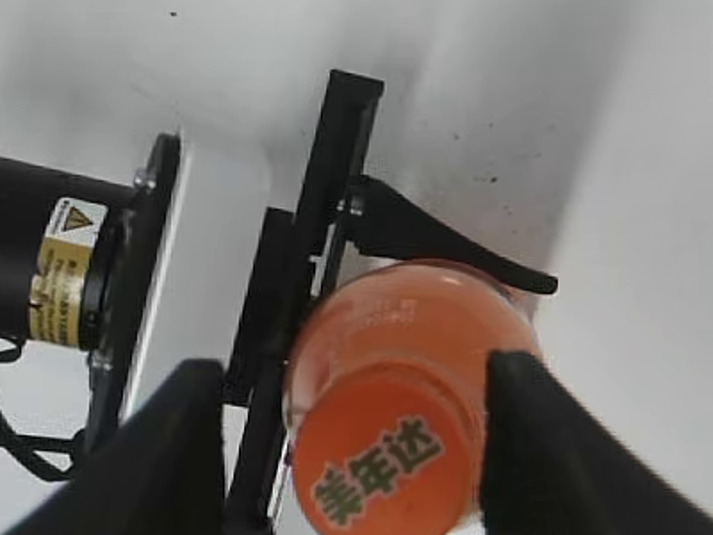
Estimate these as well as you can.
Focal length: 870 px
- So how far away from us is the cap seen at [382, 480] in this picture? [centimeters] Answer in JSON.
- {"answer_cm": 13.4}
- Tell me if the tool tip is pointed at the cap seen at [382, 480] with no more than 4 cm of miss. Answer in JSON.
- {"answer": true}
